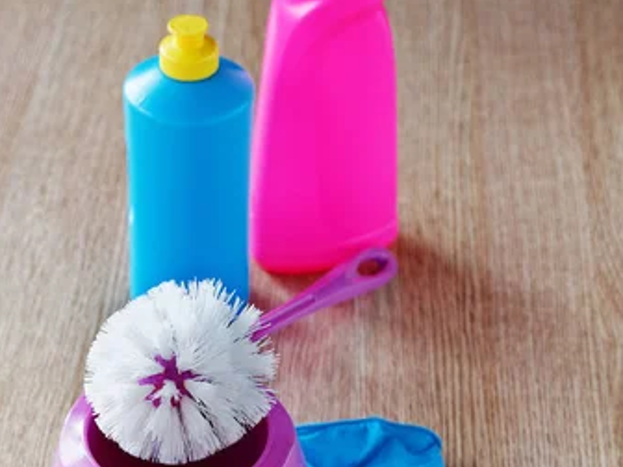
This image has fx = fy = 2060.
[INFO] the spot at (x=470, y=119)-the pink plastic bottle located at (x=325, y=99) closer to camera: The pink plastic bottle located at (x=325, y=99).
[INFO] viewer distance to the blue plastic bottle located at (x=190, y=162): 114.9 cm.
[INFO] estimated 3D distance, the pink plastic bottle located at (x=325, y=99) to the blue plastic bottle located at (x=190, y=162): 10.4 cm.
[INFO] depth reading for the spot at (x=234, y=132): 114.6 cm.
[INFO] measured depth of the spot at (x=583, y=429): 119.5 cm.
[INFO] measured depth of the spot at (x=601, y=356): 124.2 cm.
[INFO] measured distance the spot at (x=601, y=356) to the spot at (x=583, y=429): 6.7 cm.
